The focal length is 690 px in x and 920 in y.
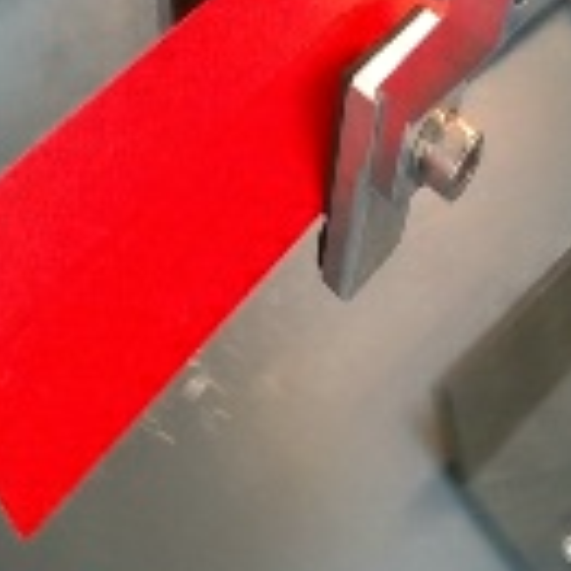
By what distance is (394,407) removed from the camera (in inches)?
13.28

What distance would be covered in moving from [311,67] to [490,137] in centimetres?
33.3

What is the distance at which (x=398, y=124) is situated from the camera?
117 millimetres

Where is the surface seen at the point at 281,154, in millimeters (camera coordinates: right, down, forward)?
(-1, -18, 126)

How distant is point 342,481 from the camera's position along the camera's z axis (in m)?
0.316

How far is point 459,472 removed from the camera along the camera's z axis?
12.38 inches

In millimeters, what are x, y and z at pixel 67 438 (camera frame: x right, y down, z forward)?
(-35, 18, 106)

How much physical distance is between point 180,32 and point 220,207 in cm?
2.8

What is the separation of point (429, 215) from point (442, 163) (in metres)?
0.287

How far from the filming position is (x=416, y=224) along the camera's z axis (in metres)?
0.394

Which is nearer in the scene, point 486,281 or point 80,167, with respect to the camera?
point 80,167

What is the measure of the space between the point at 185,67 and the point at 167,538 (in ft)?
0.683

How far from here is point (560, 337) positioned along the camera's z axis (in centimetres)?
34.3

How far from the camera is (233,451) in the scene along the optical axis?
31.7 centimetres

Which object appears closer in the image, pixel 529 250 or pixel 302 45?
pixel 302 45

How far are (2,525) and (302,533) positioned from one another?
0.434 ft

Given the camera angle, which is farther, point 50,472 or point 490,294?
point 490,294

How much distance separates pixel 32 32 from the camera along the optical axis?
30.6cm

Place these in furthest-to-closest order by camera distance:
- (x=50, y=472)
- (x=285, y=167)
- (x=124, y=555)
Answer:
(x=124, y=555) → (x=285, y=167) → (x=50, y=472)

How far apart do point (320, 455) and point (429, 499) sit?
5.2 centimetres

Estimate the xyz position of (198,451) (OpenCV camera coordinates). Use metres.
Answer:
(-0.041, 0.058, 0.315)

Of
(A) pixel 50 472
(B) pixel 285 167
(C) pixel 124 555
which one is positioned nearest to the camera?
(A) pixel 50 472

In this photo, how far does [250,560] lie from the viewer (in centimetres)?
29.4
